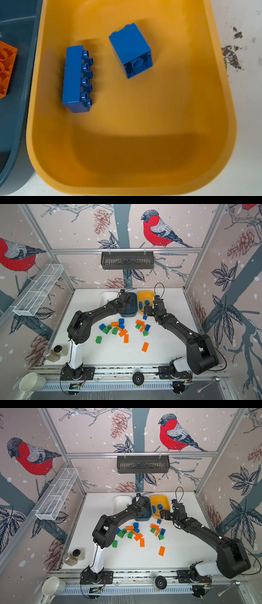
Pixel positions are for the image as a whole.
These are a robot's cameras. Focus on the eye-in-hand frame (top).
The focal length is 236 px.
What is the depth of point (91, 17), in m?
0.31
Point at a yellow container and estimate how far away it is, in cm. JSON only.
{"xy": [133, 162], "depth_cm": 23.0}
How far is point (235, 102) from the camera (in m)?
0.23
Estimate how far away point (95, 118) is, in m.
0.26
